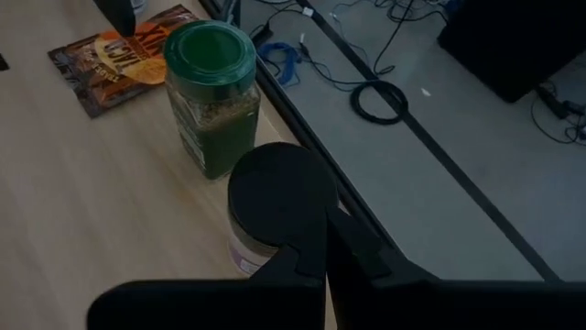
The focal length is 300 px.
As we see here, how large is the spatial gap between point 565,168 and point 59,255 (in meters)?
2.160

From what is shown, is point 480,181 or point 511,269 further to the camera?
point 480,181

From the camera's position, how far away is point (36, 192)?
202 millimetres

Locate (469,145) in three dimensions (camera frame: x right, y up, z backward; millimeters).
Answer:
(905, 112, -1545)

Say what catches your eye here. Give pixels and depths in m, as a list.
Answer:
- dark-lidded purple-labelled jar (274, 215): 0.116 m
- green-lidded jar (212, 96): 0.154 m
- brown-orange packet (120, 60): 0.248 m

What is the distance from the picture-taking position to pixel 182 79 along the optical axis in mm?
146

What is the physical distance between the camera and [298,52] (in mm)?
1596

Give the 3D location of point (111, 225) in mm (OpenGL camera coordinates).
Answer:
(-126, -40, -202)

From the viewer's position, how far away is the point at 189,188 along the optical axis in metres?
0.223

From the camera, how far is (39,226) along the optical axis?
0.193 m

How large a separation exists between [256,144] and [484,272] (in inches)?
54.83

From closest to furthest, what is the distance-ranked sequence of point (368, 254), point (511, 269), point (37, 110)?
point (368, 254), point (37, 110), point (511, 269)

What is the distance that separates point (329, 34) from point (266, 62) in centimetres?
45.2

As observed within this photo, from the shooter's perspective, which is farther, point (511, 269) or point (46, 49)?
point (511, 269)

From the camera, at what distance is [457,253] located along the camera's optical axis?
1.271m

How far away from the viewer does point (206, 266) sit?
0.665 ft

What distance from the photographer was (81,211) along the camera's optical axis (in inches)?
7.97

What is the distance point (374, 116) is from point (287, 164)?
4.728 feet
